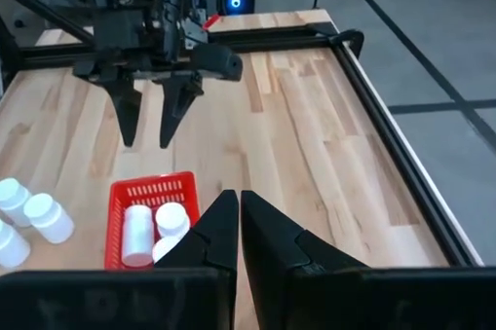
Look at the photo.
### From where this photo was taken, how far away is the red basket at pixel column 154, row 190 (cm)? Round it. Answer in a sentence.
Measured from the camera, the red basket at pixel column 154, row 190 is 45 cm away.

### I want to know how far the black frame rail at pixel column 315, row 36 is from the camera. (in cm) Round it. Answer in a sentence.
In this image, the depth of the black frame rail at pixel column 315, row 36 is roughly 73 cm.

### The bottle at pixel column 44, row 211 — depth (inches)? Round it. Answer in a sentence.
From the viewpoint of this photo, the bottle at pixel column 44, row 211 is 15 in away.

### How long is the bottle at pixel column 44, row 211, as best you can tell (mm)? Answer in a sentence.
A ruler laid along the bottle at pixel column 44, row 211 would read about 75 mm.

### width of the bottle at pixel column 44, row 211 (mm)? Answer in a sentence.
The width across the bottle at pixel column 44, row 211 works out to 38 mm.

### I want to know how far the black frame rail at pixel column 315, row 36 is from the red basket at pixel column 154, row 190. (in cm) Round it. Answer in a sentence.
Measured point to point, the black frame rail at pixel column 315, row 36 and the red basket at pixel column 154, row 190 are 53 cm apart.

